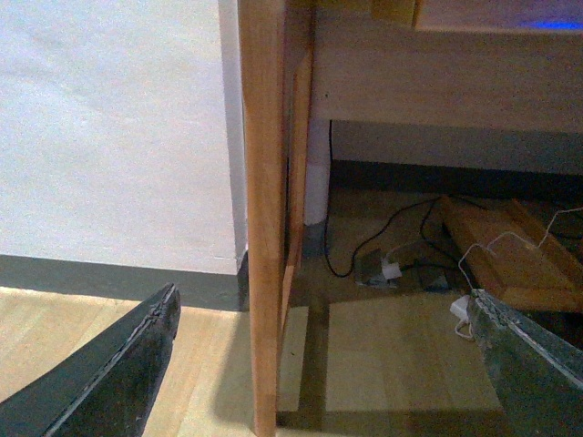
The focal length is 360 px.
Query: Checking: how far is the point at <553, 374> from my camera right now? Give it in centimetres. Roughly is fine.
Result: 7
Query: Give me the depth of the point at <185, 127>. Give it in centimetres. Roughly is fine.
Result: 63
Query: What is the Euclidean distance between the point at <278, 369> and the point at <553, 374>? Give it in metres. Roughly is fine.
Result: 0.50
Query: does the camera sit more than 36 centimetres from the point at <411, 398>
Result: yes
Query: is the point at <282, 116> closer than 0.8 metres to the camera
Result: yes
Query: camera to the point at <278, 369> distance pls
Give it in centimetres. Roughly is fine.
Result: 53
